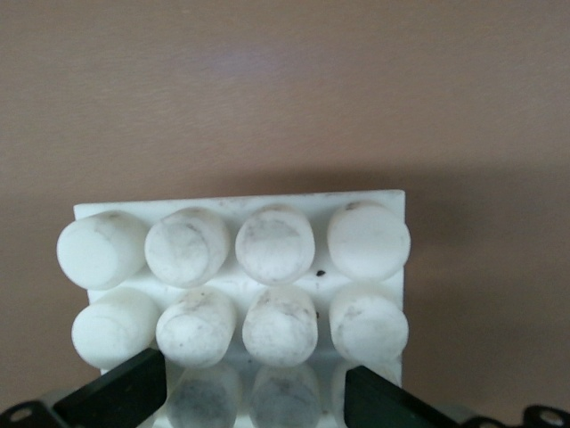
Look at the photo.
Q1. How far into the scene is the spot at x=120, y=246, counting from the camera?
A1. 0.125 metres

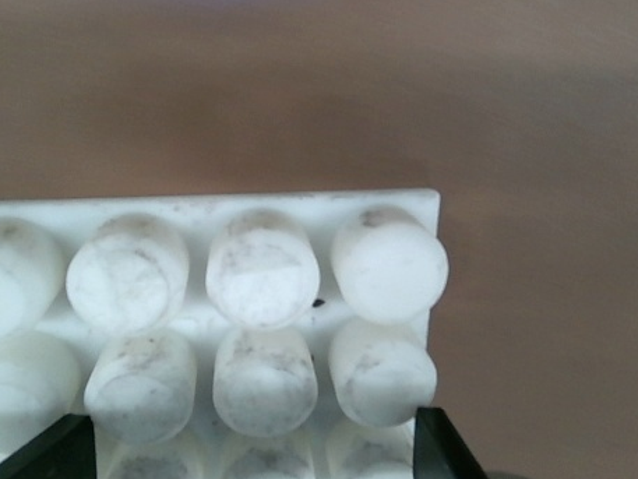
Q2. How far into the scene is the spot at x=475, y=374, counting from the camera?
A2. 0.172 metres

